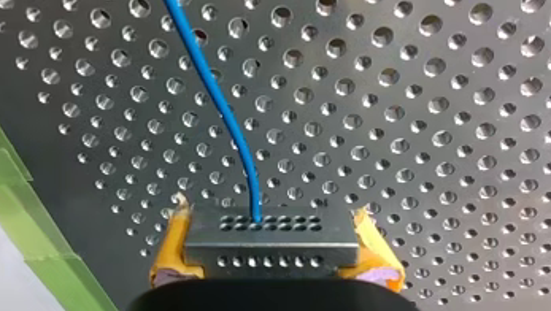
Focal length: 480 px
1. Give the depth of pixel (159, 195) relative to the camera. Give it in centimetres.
28.1 cm or so.
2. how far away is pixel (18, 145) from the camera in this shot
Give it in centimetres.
I'd estimate 26.7 cm.
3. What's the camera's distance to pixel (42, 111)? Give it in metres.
0.251 m or so.
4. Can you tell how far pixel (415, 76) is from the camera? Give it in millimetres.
223 mm or so.
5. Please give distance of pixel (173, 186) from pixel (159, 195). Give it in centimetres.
Best guess: 1.3 cm.
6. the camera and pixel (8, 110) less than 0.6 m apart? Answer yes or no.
yes
